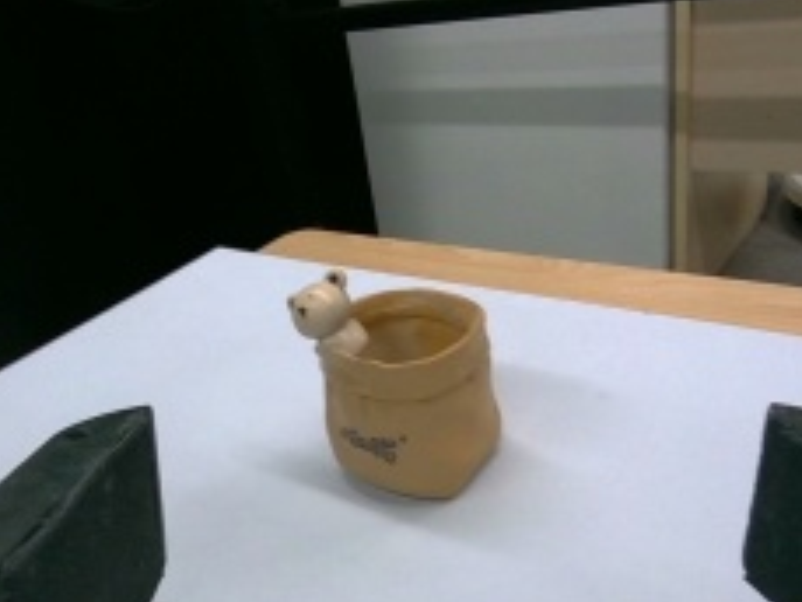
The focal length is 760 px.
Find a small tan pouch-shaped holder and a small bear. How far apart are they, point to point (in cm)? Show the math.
Small tan pouch-shaped holder: at (411, 404), depth ≈ 32.6 cm
Small bear: at (323, 320), depth ≈ 33.0 cm
Offset across the image ≈ 5.2 cm
Depth offset = 33.0 - 32.6 = 0.4 cm
Straight-line distance = √(offset across the image² + depth offset²) = √(5.2² + 0.4²) = 5.2 cm
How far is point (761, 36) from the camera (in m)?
1.260
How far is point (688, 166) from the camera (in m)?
1.452
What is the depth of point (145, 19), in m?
1.216
